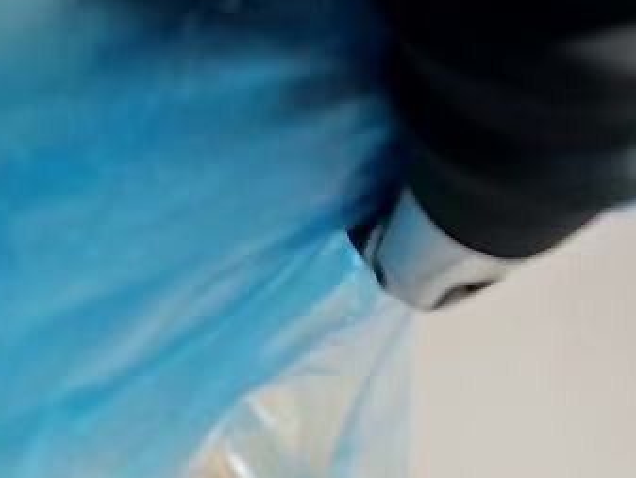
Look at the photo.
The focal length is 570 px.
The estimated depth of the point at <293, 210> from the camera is 119 millimetres.
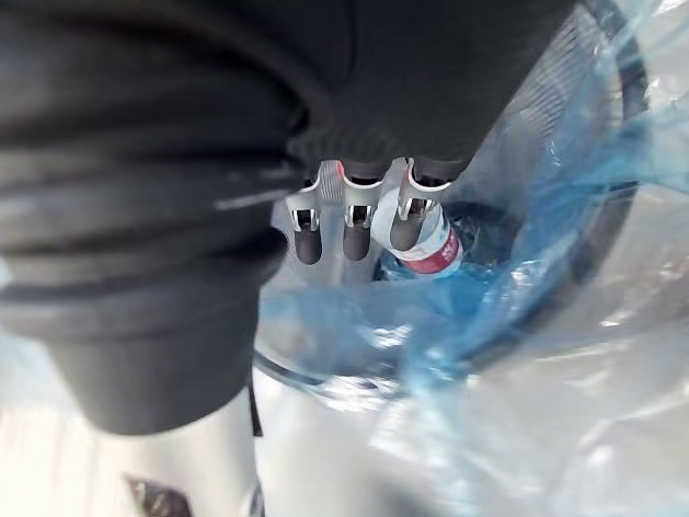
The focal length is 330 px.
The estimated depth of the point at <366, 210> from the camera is 157 millimetres.
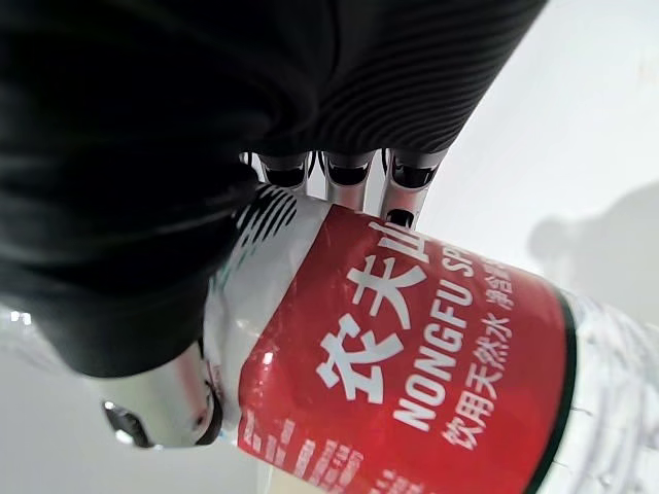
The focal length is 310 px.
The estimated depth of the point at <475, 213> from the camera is 296 millimetres.
